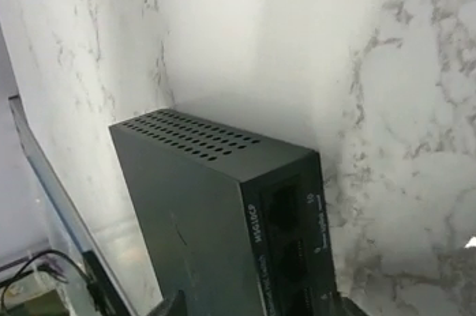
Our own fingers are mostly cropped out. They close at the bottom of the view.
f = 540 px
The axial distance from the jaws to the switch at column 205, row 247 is 0.03 m.
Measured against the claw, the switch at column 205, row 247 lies left.
